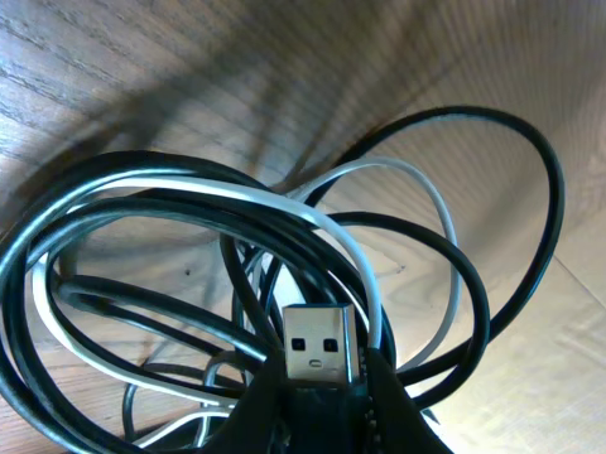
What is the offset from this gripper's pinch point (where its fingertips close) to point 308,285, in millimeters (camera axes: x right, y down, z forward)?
(-3, -18, 19)

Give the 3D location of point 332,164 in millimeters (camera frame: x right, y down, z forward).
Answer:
(11, -24, 155)

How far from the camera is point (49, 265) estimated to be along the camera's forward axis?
113mm

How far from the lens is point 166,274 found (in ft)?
0.508

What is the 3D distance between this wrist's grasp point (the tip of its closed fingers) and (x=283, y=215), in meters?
0.042

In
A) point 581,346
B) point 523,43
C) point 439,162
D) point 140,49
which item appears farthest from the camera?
point 581,346

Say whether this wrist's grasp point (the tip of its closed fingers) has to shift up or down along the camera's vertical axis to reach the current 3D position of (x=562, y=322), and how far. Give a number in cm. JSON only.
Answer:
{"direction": "down", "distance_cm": 15.2}

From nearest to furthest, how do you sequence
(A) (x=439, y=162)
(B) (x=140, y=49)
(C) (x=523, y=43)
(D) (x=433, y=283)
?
(B) (x=140, y=49)
(C) (x=523, y=43)
(A) (x=439, y=162)
(D) (x=433, y=283)

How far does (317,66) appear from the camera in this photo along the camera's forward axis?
0.371 feet

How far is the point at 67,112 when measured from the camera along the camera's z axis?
3.48 inches

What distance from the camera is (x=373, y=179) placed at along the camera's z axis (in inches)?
7.15

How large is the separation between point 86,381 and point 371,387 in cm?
16.7

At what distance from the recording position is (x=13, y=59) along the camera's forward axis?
0.076 meters

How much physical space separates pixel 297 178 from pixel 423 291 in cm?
33.8

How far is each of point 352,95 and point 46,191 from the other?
8.9 cm

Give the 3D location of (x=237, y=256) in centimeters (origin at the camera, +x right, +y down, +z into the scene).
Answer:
(-2.1, 1.0, 13.4)

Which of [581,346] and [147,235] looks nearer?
[147,235]

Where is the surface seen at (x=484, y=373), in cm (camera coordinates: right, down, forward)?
(38.2, 31.0, 83.7)

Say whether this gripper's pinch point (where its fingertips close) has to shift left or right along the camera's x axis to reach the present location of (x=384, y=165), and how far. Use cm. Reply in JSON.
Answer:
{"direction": "right", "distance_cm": 2.8}

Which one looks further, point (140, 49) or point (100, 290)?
point (100, 290)

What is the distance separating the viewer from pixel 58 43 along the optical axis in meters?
0.077

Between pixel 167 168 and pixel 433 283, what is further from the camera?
pixel 433 283

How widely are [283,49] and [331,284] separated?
0.204 ft

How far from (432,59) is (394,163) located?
4.3cm

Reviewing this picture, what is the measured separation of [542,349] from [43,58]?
0.916 metres

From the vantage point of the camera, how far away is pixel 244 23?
92mm

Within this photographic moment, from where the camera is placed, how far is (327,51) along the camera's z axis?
0.110m
